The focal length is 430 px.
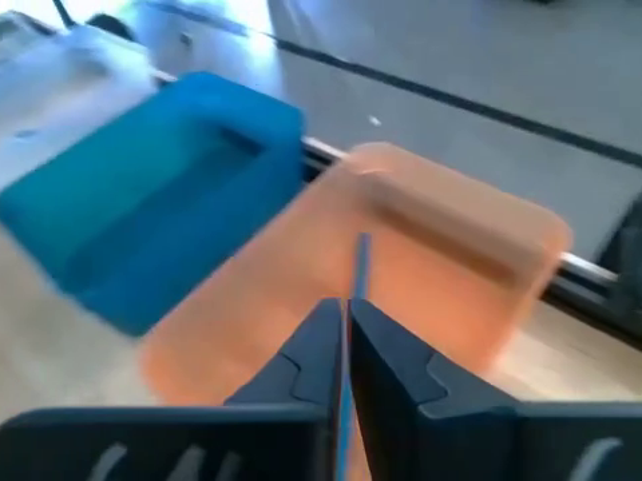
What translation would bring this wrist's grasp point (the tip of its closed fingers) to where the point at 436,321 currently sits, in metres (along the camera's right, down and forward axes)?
(0.062, 0.029, 0.150)

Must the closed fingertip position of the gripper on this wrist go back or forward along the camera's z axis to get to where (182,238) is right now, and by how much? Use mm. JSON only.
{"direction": "forward", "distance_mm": 137}

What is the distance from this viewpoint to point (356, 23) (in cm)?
204.4

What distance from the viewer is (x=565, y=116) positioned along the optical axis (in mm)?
1499

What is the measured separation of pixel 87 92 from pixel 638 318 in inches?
19.84

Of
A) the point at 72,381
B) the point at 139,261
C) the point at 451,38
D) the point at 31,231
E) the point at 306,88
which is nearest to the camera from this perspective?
the point at 139,261

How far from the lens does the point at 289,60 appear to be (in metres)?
1.84

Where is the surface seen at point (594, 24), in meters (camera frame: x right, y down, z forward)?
(1.158, -0.916, 1.866)

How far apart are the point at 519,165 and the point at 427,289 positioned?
124.1cm

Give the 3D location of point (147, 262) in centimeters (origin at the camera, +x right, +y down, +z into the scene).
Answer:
(-9.5, 1.2, 23.5)

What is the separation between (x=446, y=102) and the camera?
5.196 ft

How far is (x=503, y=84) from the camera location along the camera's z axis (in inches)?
64.79

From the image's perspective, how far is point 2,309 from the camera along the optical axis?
292 mm

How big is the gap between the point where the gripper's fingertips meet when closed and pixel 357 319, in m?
0.02

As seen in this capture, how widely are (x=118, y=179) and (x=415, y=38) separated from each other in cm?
188.7

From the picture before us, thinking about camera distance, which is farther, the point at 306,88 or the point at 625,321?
the point at 306,88

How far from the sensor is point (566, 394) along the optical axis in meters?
0.23

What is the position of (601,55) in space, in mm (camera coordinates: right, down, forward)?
(1093, -724, 1720)

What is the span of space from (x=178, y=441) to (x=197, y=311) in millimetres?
255

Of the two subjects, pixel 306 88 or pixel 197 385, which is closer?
pixel 197 385

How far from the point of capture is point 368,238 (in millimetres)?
299

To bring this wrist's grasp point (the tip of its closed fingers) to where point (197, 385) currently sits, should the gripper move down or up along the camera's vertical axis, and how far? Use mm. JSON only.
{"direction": "down", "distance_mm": 65}

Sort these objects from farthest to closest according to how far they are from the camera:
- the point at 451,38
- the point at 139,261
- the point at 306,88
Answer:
1. the point at 451,38
2. the point at 306,88
3. the point at 139,261

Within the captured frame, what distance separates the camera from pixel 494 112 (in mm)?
1542

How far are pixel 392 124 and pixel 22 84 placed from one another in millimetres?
1257
